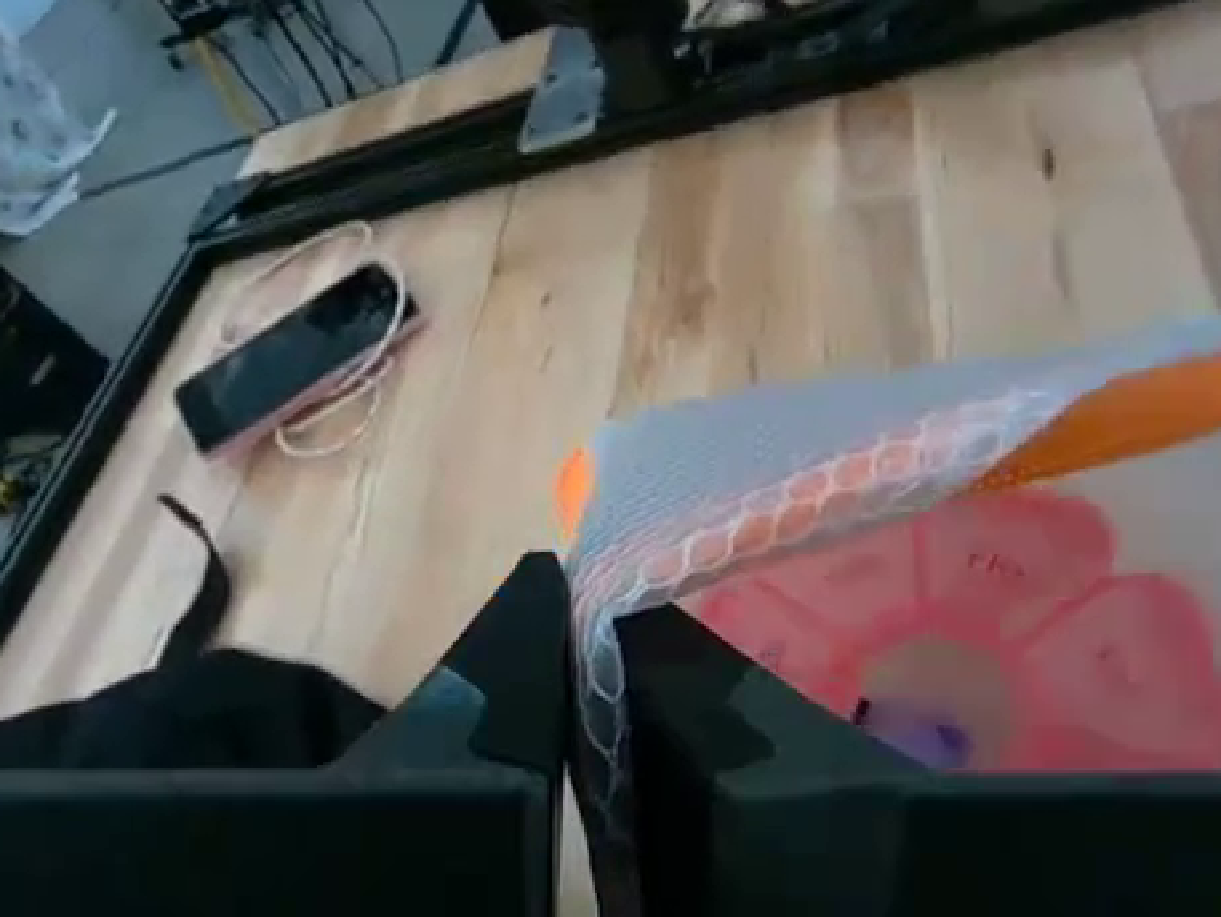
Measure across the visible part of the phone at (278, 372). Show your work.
Real span ≈ 14.1 cm
Opposite edges: (190, 430), (395, 296)
Apparent span = sqrt((395 - 190)^2 + (430 - 296)^2) = 245 px
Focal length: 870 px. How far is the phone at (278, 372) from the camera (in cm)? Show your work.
Distance from the camera = focal length * real span / apparent span = 870 * 14.1 / 245 = 50.1 cm
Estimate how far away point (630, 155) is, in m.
0.511
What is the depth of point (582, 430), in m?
0.397
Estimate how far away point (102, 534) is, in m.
0.522
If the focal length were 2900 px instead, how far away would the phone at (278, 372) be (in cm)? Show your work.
Distance from the camera = focal length * real span / apparent span = 2900 * 14.1 / 245 = 166.9 cm
